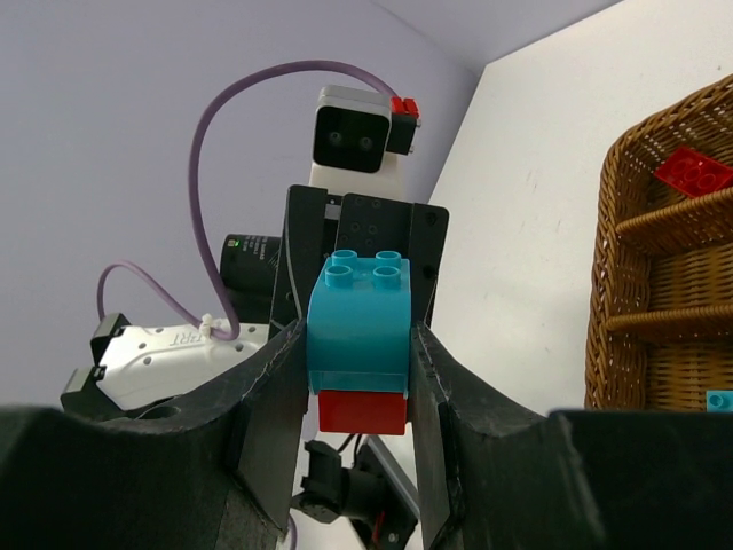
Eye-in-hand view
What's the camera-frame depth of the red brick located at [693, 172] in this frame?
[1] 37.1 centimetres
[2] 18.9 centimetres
1
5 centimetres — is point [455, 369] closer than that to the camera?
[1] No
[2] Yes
1
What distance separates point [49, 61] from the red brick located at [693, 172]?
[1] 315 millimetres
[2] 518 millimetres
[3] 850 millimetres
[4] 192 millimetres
3
